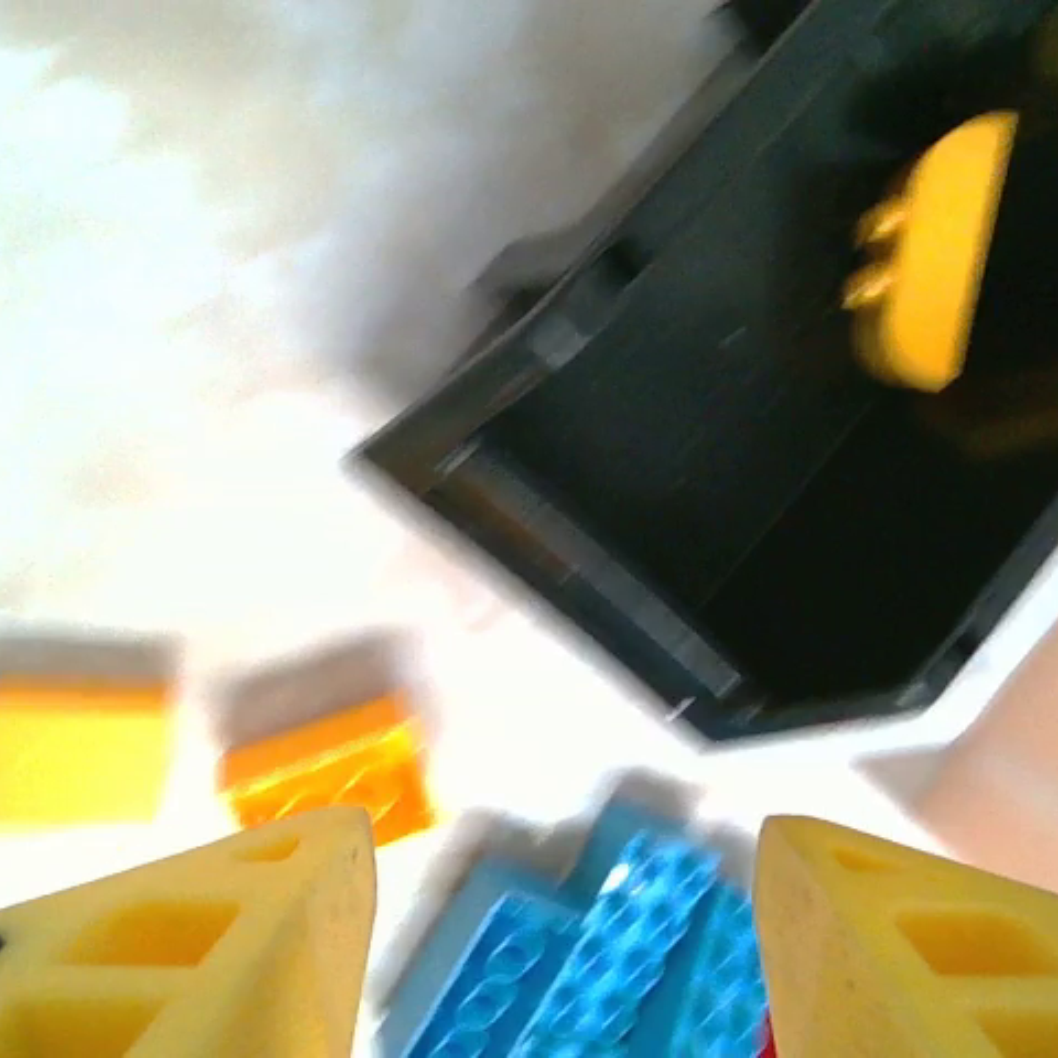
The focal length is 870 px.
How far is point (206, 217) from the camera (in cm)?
18.7
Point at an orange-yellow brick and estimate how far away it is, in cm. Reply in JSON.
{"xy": [358, 759], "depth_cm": 20.7}
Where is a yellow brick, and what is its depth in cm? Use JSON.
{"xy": [69, 754], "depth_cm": 19.0}
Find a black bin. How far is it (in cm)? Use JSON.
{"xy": [792, 538], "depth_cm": 24.3}
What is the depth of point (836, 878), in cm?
7.4
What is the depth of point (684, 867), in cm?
25.1
